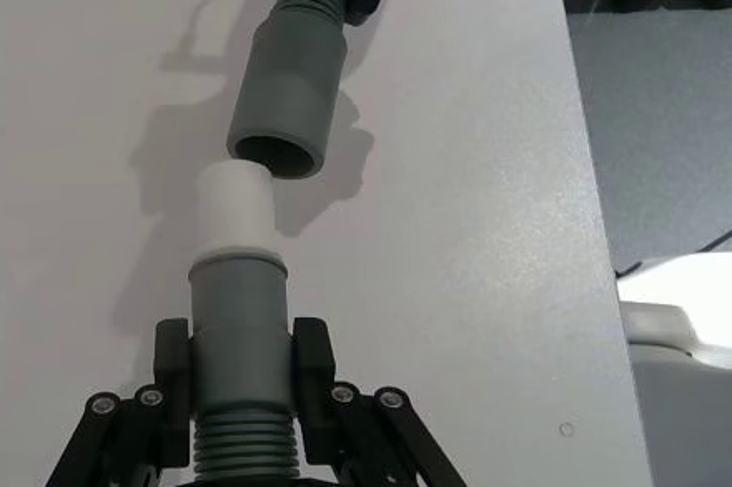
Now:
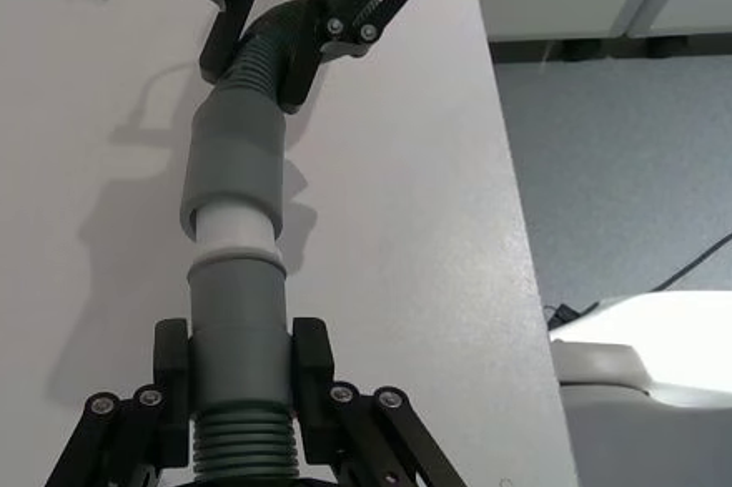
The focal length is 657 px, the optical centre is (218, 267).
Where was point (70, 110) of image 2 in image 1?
[118, 38]
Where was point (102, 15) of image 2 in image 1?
out of view
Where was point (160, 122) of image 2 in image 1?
[212, 48]
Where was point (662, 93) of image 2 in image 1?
[718, 47]
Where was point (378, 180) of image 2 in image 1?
[439, 114]
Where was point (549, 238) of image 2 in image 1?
hidden
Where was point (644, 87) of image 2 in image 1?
[699, 40]
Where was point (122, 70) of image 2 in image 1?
out of view
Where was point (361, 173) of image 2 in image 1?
[422, 107]
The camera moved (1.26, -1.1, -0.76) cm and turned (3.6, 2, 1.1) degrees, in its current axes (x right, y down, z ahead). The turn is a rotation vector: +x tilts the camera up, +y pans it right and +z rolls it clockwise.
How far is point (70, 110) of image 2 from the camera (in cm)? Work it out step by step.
Same point in image 1: (118, 38)
Lens distortion: small
Without the rotation = (118, 38) rotated by (-3.6, -2, -1.1) degrees = (93, 84)
Parallax in y = 84 - 110 = -26 px
Pixels from centre = 84 - 267 = -183 px
Depth = (focal length × move down - pixels from centre × move ahead) / parallax = (657 × (-1.1) - (-183) × (-0.76)) / (-26) = (-722.7 - 139.08) / (-26) = -861.78 / (-26) = 33.1 cm
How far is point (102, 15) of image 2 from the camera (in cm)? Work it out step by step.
Same point in image 1: out of view, so can't triangulate
Depth ≈ 36.8 cm
